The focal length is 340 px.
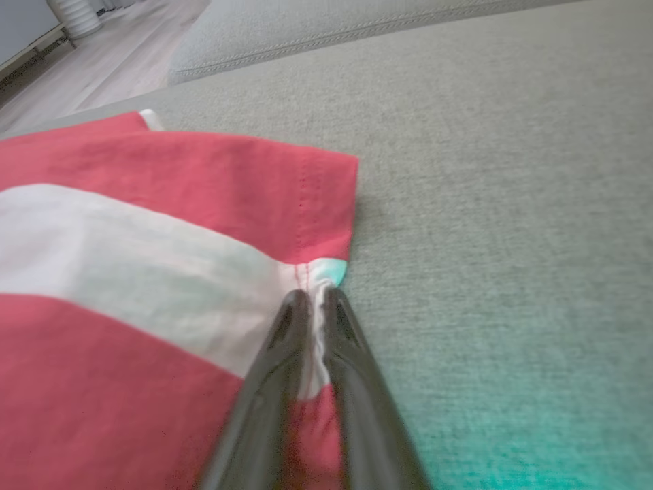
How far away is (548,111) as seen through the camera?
141 millimetres

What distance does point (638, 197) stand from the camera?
0.105m

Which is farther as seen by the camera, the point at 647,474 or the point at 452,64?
the point at 452,64

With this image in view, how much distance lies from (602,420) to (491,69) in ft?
0.532

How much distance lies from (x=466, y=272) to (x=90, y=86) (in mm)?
2113

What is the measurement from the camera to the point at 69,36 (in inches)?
90.50

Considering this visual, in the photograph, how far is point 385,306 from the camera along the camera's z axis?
0.095 m

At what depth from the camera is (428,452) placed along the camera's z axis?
0.070 m

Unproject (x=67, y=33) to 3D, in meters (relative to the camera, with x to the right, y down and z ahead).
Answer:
(-1.816, -1.489, 2.313)

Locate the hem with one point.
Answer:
(316, 295)

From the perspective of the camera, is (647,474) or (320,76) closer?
(647,474)

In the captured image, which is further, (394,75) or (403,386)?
(394,75)

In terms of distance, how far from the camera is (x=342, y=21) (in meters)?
0.397

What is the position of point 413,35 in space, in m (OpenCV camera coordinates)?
(0.057, -0.138, 0.233)

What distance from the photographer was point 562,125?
133 mm

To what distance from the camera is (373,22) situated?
0.388 m

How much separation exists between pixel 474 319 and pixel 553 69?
0.472 ft
